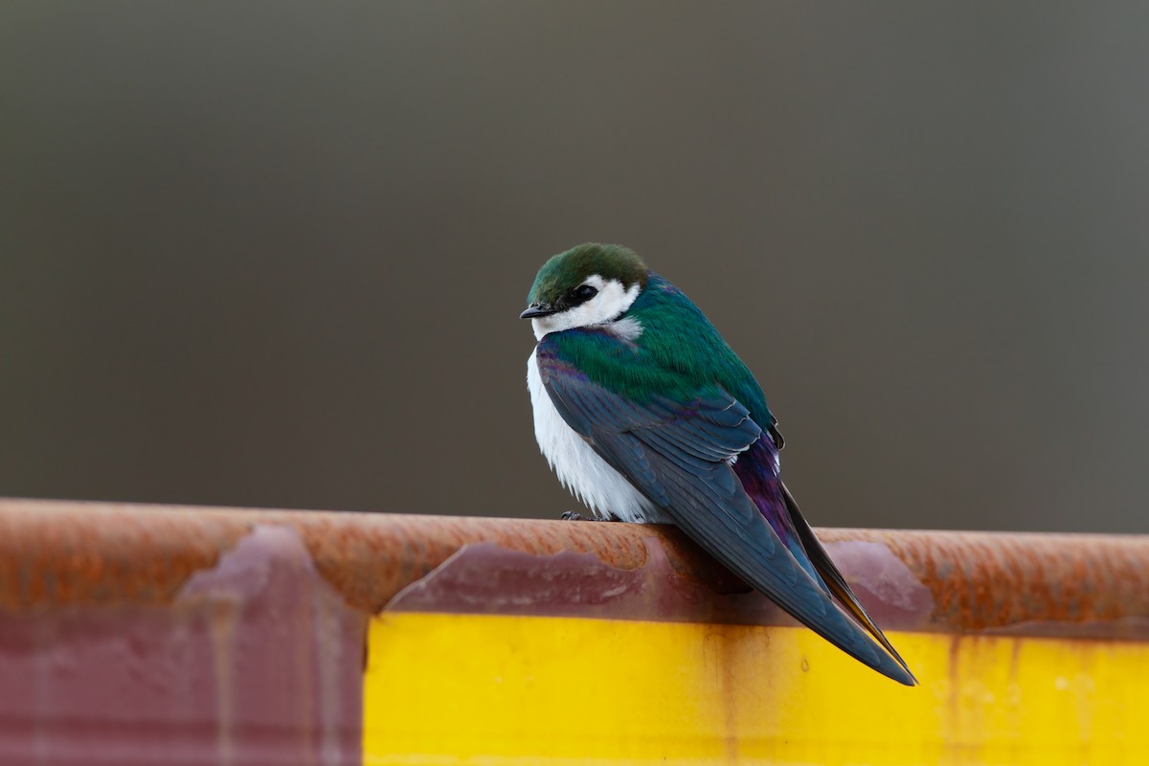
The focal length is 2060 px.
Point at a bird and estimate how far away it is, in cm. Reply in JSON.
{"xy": [678, 436], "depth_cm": 42.5}
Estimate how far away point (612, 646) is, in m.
0.30
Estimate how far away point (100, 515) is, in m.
0.27
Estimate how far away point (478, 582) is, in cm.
29.2
